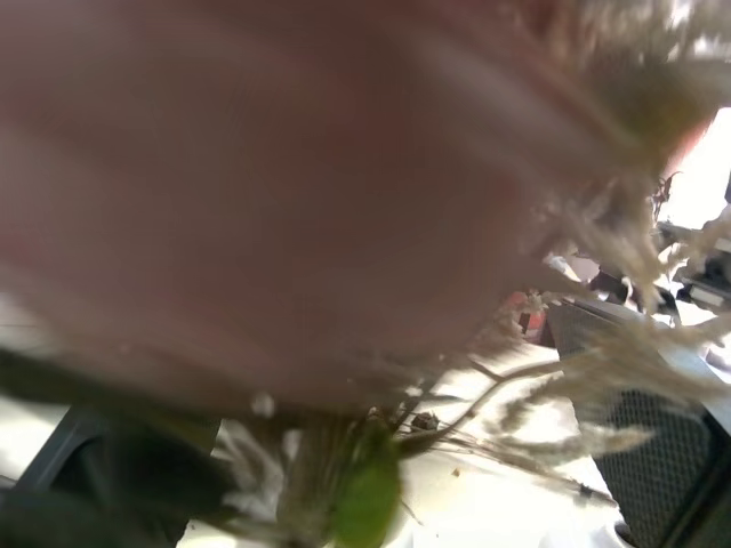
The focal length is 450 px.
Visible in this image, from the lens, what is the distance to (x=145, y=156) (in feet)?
0.363

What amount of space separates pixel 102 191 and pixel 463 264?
0.325 ft

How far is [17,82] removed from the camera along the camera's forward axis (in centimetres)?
10.1

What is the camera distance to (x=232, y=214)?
0.117 metres

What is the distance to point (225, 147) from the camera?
111 millimetres

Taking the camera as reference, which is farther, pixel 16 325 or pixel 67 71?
pixel 16 325

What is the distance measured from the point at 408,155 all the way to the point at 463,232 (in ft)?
0.091

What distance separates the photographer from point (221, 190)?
11.5cm

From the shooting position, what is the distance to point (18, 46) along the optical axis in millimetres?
98

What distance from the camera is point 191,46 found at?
0.104 meters

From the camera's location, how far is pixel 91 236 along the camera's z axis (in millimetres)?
116

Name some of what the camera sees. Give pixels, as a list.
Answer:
- green leaf (367, 502)

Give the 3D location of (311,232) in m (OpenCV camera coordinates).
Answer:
(-0.015, -0.012, 0.122)

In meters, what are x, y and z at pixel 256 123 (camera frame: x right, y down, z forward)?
(-0.027, -0.037, 0.110)

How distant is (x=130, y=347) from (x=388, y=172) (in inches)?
3.65

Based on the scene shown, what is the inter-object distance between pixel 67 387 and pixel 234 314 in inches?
2.49
